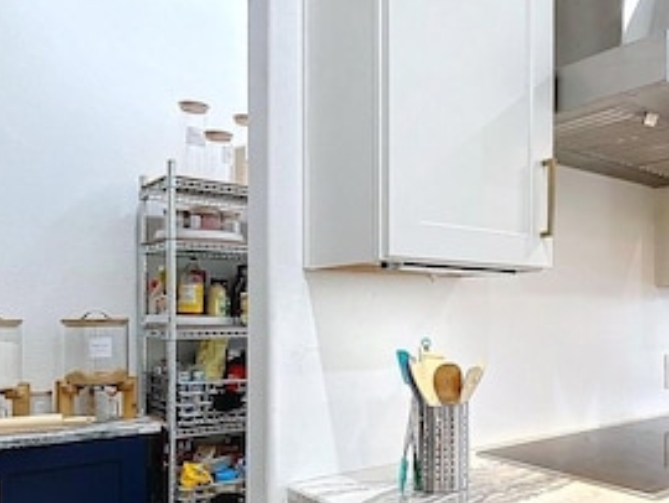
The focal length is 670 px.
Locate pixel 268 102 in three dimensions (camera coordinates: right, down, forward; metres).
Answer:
(-0.12, -0.31, 1.51)

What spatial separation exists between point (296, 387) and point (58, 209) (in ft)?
5.58

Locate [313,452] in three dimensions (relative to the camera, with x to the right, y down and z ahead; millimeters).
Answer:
(-32, 443, 1473)

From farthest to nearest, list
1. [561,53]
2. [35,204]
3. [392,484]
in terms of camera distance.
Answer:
[35,204] → [561,53] → [392,484]

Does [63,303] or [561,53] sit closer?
[561,53]

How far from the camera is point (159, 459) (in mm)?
2675

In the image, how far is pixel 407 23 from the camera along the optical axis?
1305 millimetres

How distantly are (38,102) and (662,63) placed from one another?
2.31m

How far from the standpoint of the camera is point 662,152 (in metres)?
1.81

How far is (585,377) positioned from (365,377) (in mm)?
819

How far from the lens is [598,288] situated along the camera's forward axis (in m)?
2.01

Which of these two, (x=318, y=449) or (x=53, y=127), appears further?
(x=53, y=127)

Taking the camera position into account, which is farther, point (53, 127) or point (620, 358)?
point (53, 127)

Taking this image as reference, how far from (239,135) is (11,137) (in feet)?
2.75

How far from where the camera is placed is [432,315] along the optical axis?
5.44 ft

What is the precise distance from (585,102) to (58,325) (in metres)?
2.14

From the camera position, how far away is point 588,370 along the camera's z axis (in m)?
1.96

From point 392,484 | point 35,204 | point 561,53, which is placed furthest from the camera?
point 35,204

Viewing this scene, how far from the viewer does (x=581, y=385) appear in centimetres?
193

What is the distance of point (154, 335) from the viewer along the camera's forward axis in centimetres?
279

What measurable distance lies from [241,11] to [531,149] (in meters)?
2.22

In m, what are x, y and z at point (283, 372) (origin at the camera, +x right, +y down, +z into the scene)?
(-0.09, 0.26, 1.46)

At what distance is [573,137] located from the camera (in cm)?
170
